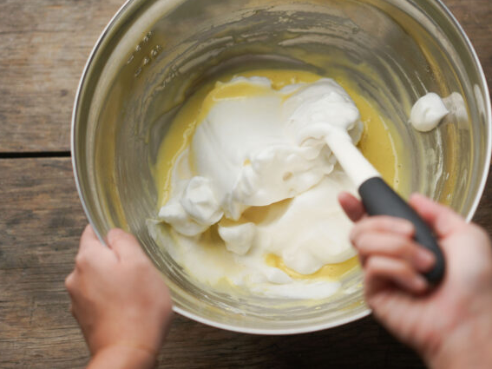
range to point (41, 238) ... 76.8 cm.
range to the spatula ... 55.6 cm.
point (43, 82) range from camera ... 80.4 cm.
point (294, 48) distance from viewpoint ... 83.3 cm.
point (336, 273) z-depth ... 76.6 cm.
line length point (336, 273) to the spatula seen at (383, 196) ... 23.6 cm.
